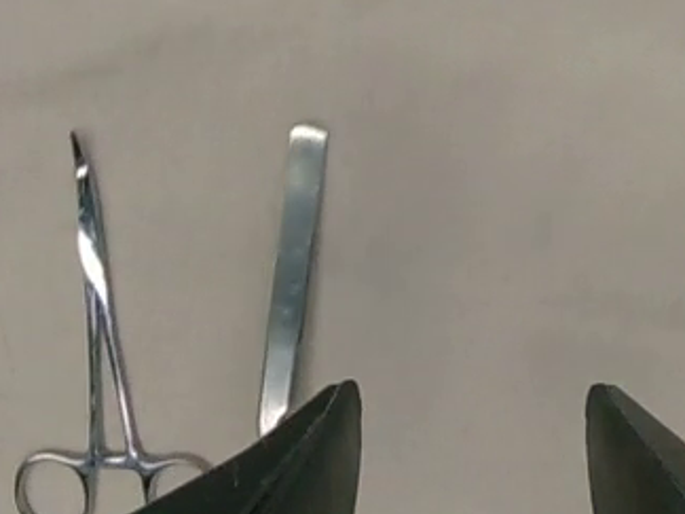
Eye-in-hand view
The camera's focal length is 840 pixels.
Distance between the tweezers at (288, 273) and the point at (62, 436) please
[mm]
Close to 89 millimeters.
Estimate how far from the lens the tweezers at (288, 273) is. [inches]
About 9.6 inches.
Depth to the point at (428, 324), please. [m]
The camera is 0.240 meters from the point at (428, 324).
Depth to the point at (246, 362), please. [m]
Roughly 0.252 meters.
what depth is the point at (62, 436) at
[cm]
Its depth is about 26.7 centimeters.
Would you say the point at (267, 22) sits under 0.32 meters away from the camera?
yes
